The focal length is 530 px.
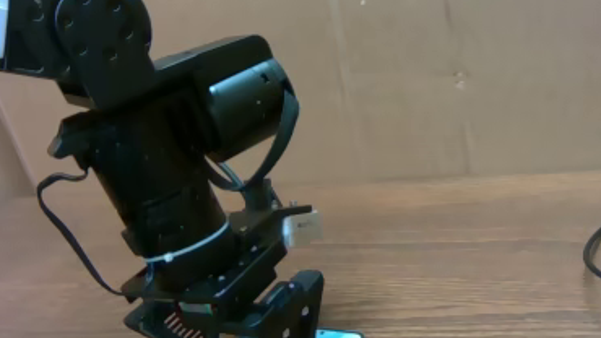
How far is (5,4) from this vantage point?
0.863 ft

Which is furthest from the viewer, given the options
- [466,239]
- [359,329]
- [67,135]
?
[466,239]

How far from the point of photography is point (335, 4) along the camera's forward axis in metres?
0.621

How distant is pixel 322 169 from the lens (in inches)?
28.37

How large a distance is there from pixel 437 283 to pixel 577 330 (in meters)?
0.128

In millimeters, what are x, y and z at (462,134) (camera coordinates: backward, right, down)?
(-610, 193, -41)

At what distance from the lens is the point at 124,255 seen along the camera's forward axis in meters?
0.688

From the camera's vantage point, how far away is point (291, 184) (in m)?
0.755

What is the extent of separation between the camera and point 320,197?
0.696 meters

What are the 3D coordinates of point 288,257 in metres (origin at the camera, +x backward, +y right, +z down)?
(-0.565, -0.011, 0.095)

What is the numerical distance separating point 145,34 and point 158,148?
64mm

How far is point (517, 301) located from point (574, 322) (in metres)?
0.048

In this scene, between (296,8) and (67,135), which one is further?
(296,8)

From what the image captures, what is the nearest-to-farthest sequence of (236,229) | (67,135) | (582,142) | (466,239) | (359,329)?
(67,135), (236,229), (359,329), (466,239), (582,142)

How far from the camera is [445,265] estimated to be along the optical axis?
1.522 ft

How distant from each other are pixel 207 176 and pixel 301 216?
0.083 m

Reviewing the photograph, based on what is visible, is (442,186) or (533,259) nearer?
(533,259)

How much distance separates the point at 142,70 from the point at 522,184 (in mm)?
437

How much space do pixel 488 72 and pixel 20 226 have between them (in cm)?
79.5

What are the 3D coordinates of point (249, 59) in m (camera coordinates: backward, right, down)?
(-0.336, -0.030, -0.067)

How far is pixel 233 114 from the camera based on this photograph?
324 millimetres

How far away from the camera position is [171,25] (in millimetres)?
739

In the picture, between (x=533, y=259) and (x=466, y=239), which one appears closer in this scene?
(x=533, y=259)
